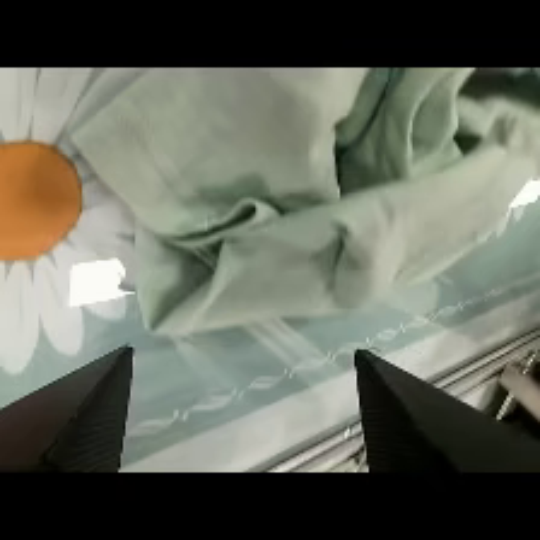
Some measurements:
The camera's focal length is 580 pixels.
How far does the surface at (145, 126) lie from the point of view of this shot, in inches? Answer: 7.6in.
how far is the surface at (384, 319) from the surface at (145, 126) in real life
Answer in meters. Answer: 0.220m.
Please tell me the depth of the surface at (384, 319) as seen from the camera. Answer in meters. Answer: 0.362m.
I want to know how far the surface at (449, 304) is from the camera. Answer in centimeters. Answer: 41.4cm.
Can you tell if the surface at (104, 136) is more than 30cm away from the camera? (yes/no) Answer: No.
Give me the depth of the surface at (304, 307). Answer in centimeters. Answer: 29.3cm.
